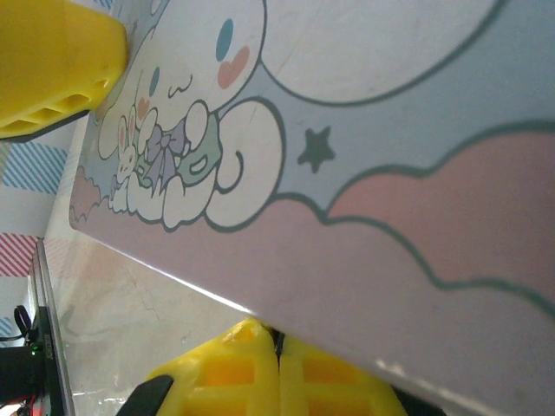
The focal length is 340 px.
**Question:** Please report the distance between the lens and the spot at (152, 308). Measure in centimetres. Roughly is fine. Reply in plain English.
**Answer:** The spot at (152, 308) is at a depth of 23 centimetres.

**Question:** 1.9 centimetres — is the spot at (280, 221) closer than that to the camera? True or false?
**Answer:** false

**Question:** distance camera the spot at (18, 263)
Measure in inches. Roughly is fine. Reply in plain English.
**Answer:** From where the picture was taken, the spot at (18, 263) is about 25 inches away.

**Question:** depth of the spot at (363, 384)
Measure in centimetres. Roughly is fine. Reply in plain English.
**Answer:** The distance between the lens and the spot at (363, 384) is 6 centimetres.

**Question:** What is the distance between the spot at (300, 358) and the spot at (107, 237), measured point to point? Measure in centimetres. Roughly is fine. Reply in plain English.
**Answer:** The straight-line distance between the spot at (300, 358) and the spot at (107, 237) is 6 centimetres.

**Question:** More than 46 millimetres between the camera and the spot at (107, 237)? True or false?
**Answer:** true

